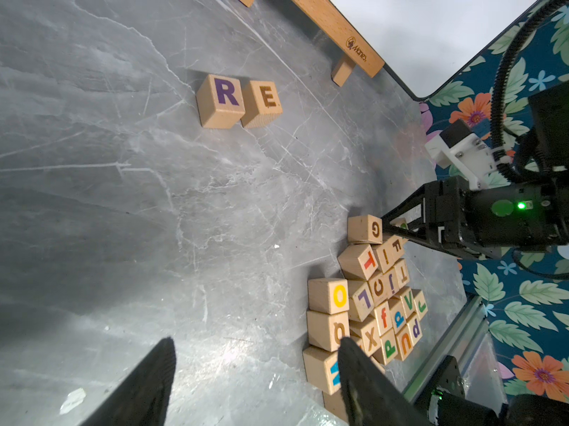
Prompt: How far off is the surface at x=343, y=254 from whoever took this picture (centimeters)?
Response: Approximately 29.6 cm.

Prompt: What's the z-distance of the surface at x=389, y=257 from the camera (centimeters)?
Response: Approximately 31.3 cm.

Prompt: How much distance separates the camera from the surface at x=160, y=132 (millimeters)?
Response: Approximately 181 mm.

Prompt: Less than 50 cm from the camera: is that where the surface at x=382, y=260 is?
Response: Yes.

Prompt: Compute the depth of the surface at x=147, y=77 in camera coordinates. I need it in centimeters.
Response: Approximately 18.1 cm.

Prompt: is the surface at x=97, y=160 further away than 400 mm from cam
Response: No.

